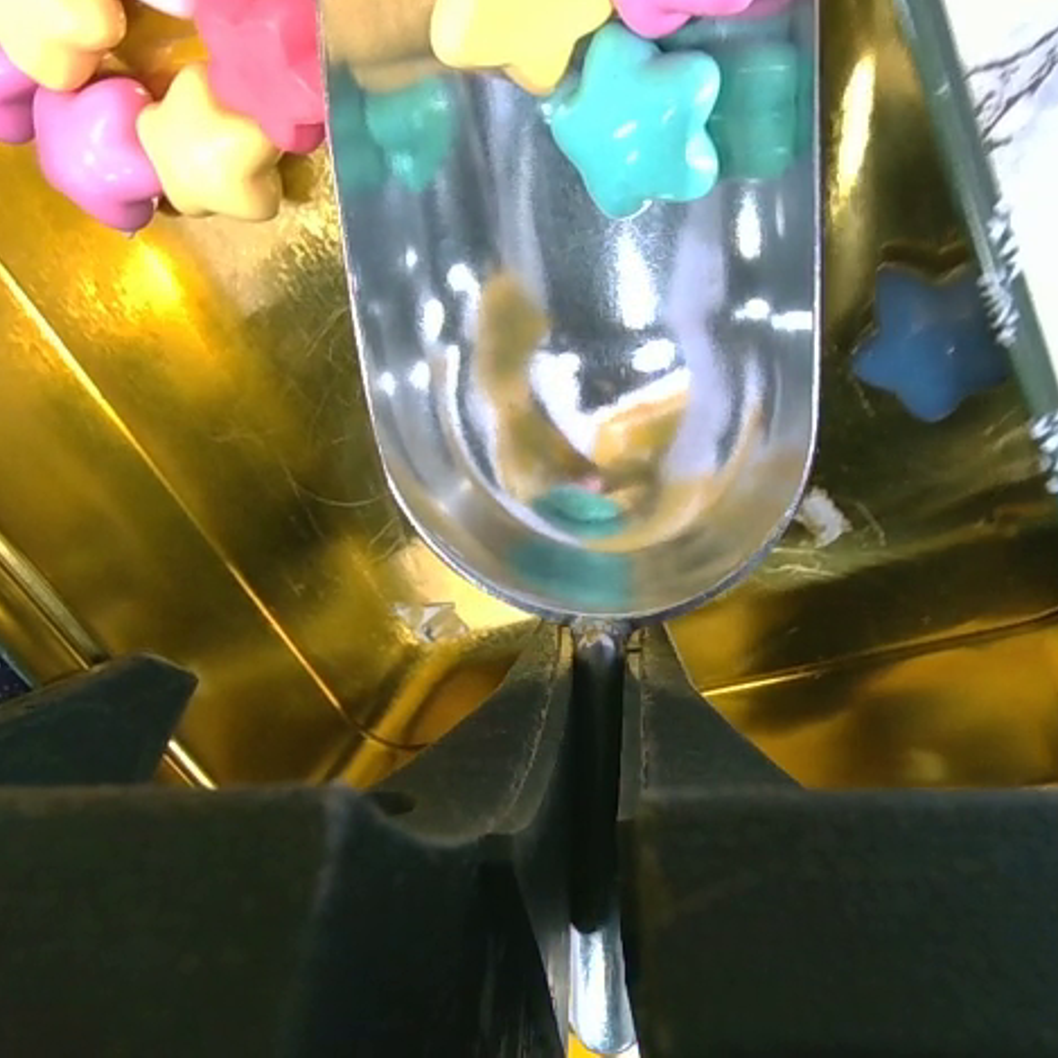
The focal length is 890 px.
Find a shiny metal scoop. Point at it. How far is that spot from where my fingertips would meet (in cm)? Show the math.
Where the fingertips would meet: pixel (610, 638), depth ≈ 14.9 cm
Shiny metal scoop: pixel (592, 382), depth ≈ 12.6 cm
Forward = object depth - fingertip depth = 12.6 - 14.9 = -2.3 cm
Right of the fingertips ≈ -0.2 cm
Down from the fingertips ≈ -3.9 cm
Distance = √(forward² + right² + down²) = √((-2.3)² + (-0.2)² + (-3.9)²) = 4.5 cm
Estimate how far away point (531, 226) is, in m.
0.122
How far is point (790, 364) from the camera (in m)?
0.122
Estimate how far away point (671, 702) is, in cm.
10.2
